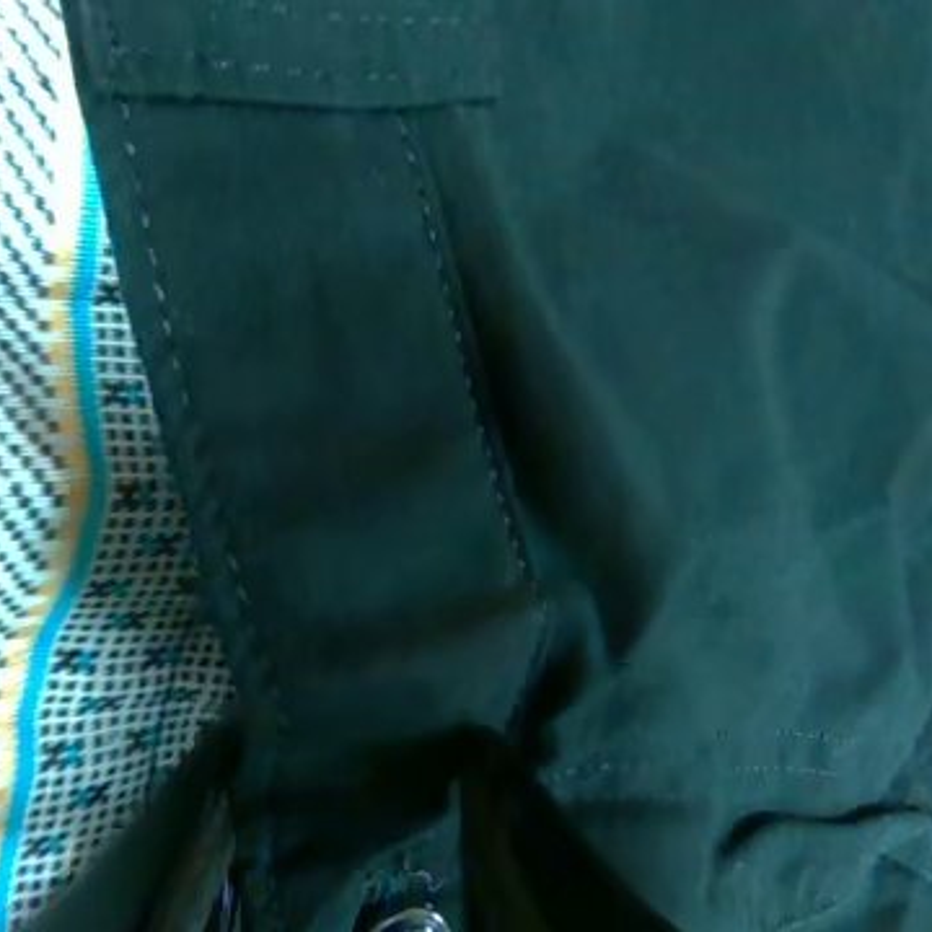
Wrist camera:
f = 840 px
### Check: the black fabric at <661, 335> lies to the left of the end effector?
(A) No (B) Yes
(A) No

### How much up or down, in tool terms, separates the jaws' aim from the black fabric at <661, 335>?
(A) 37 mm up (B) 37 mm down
(A) 37 mm up

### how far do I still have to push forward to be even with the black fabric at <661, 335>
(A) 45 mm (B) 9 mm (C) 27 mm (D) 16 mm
(A) 45 mm

